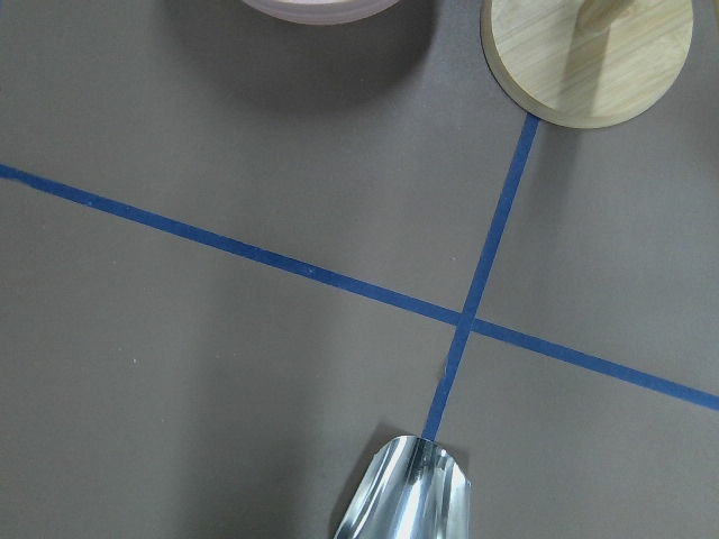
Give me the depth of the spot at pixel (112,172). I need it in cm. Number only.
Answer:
38.0
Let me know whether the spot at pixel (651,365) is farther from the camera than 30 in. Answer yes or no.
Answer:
No.
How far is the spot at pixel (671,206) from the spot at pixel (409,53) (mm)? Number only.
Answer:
221
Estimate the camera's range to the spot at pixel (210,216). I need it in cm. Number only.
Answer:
37.9
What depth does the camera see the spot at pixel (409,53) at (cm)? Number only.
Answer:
38.1
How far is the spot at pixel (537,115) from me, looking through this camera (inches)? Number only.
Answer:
14.8
